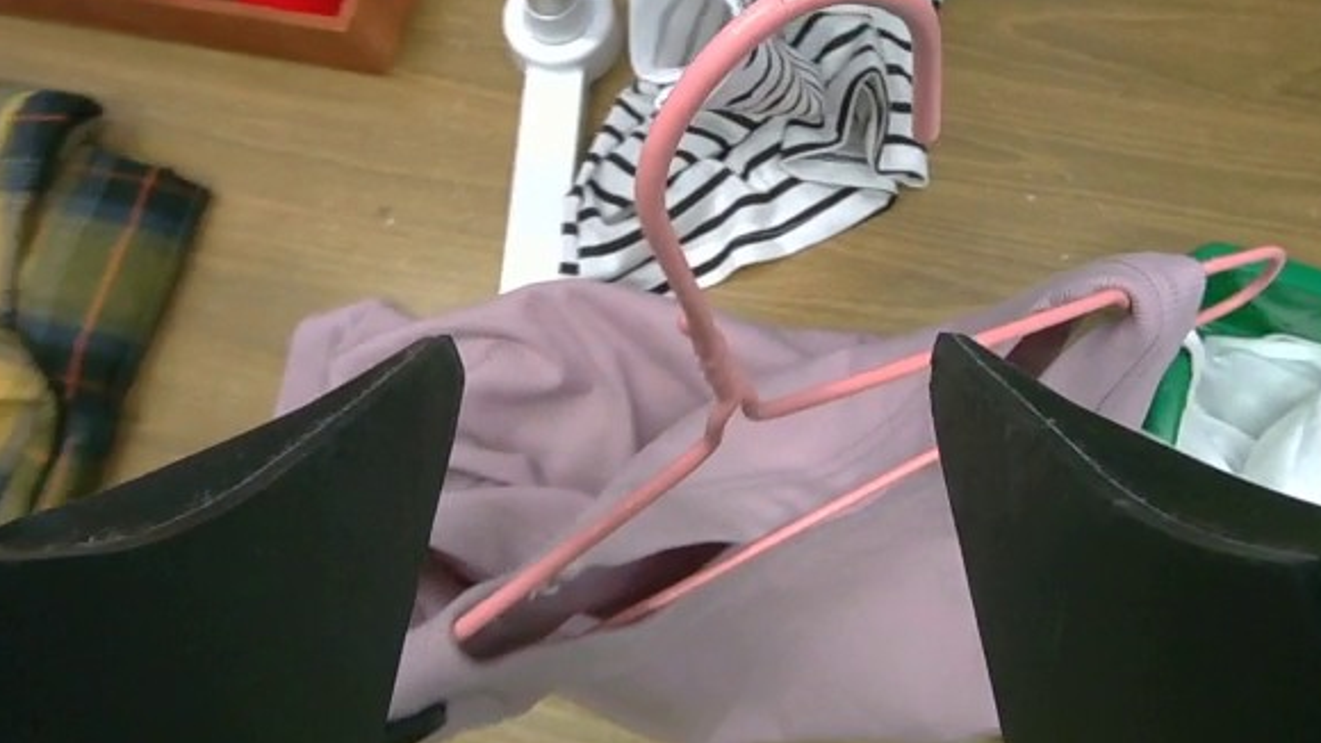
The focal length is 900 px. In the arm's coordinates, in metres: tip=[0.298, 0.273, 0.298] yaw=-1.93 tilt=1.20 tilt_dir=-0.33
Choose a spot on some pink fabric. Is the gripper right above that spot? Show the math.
Pink fabric: pixel (841, 634)
Where the gripper would land: (761, 462)
Error right in the picture ≈ 0.027 m
Error up in the picture ≈ -0.063 m
Picture right, in the arm's axes = (cos(yaw), sin(yaw)) = (cos(-1.93), sin(-1.93)) = (-0.352, -0.936)
Picture up, in the arm's axes = (-sin(yaw), cos(yaw)) = (0.936, -0.352)
Move = error right × picture right + error up × picture up = 0.027 × (-0.352, -0.936) + (-0.063) × (0.936, -0.352) = (-0.068, -0.003) m
Goal = tip + move = (0.298, 0.273) + (-0.068, -0.003) = (0.230, 0.270) m
Length of the move = √((-0.068)² + (-0.003)²) = 0.068 m
Lined up (within 0.02 m)? 0.068 ≥ 0.02, so no
